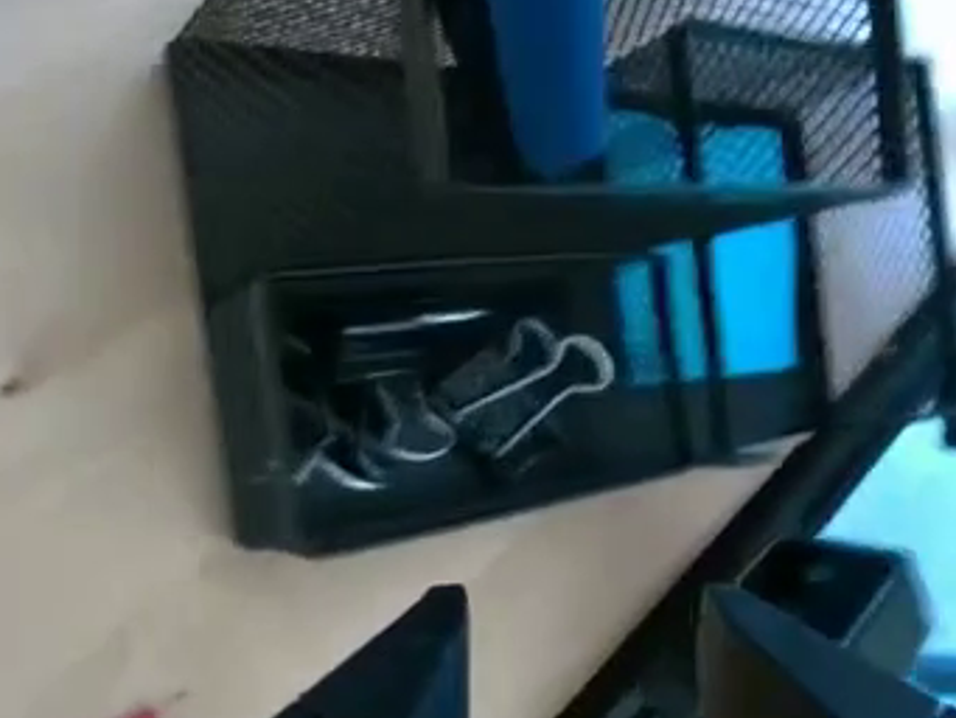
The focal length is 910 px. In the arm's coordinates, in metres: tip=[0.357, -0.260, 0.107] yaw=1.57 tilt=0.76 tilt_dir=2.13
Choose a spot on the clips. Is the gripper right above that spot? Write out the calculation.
Clips: pixel (466, 399)
Where the gripper would land: (206, 564)
Offset right in the picture ≈ 0.055 m
Offset up in the picture ≈ 0.037 m
Picture right, in the arm's axes = (cos(yaw), sin(yaw)) = (cos(1.57), sin(1.57)) = (0.001, 1.000)
Picture up, in the arm's axes = (-sin(yaw), cos(yaw)) = (-1.000, 0.001)
Move = offset right · picture right + offset up · picture up = 0.055 · (0.001, 1.000) + 0.037 · (-1.000, 0.001) = (-0.037, 0.055) m
Goal = tip + move = (0.357, -0.260) + (-0.037, 0.055) = (0.320, -0.205) m
Distance to move = √((-0.037)² + 0.055²) = 0.066 m
Lined up (within 0.02 m)? 0.066 ≥ 0.02, so no
